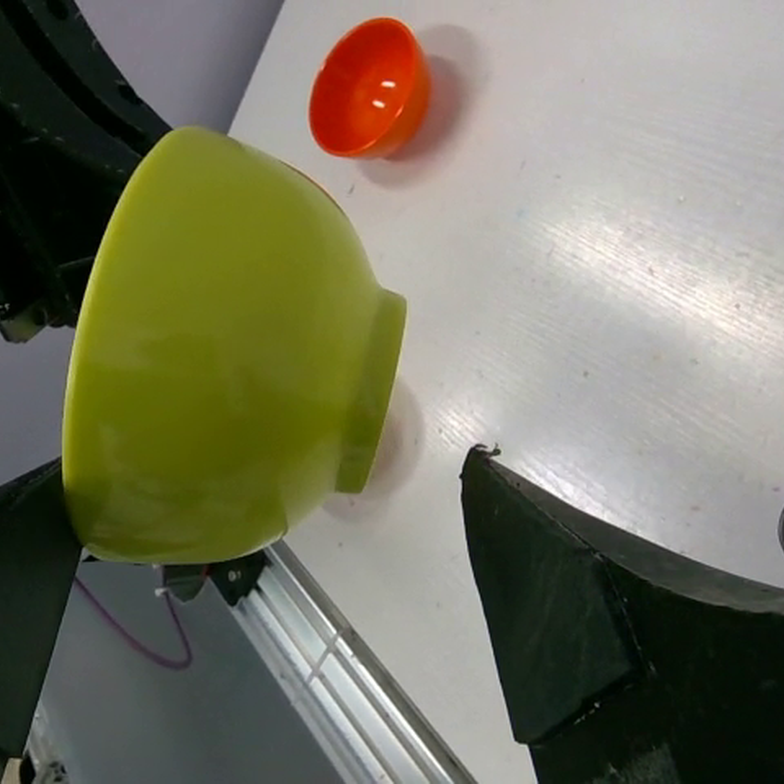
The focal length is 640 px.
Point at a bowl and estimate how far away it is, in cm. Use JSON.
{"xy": [219, 351], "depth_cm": 11.8}
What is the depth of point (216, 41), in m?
0.712
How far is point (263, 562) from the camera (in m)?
0.625
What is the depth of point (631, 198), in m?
0.415
